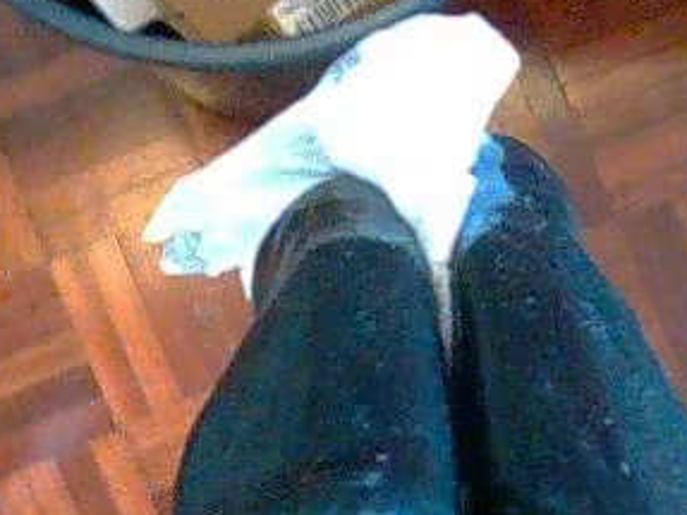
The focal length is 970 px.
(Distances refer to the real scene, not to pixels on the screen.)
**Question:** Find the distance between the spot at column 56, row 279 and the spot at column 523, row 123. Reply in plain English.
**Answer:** Just about 13.2 in.

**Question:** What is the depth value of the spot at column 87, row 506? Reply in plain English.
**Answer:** That's 25.9 in.

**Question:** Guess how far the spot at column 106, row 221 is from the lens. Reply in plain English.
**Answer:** I'd estimate 26.3 in.

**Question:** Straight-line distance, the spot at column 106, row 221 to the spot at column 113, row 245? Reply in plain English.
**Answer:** 0.7 in or so.

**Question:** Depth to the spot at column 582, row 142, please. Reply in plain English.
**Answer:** It's roughly 26.4 in from the lens.

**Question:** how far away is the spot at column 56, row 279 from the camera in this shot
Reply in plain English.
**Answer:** 26.3 in, roughly.

